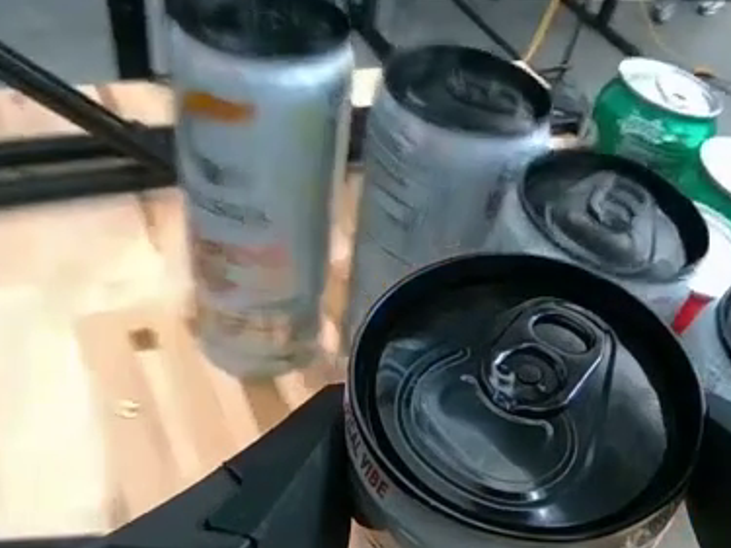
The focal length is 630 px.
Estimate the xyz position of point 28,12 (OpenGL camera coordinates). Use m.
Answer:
(-1.140, 0.895, -2.425)

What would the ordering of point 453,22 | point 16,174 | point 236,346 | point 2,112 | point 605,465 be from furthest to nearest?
point 453,22 → point 2,112 → point 16,174 → point 236,346 → point 605,465

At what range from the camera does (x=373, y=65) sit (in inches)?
103.13

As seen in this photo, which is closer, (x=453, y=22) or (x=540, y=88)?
(x=540, y=88)

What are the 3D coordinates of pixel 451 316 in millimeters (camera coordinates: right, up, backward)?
(14, -7, -98)

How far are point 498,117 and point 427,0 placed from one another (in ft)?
10.80

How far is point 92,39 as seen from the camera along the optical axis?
93.50 inches

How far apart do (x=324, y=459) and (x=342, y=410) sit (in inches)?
0.45

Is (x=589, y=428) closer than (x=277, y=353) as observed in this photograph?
Yes

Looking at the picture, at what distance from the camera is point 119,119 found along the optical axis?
0.59 metres

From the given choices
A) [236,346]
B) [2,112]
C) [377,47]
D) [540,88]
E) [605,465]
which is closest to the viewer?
[605,465]

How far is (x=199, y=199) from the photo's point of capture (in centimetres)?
23.0

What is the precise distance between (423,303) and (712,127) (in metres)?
0.26

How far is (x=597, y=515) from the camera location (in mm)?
75

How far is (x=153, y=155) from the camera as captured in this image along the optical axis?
2.018 feet

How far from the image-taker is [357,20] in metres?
2.78

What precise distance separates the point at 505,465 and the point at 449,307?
2.8 cm

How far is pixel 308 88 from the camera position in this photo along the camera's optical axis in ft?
0.65

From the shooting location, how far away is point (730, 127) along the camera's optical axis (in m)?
2.80

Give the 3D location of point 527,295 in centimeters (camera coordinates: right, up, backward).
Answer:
(2.6, -0.3, -10.0)

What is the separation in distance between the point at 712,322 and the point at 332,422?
100 mm

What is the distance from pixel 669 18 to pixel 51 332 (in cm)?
406.0

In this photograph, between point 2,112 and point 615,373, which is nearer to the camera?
point 615,373
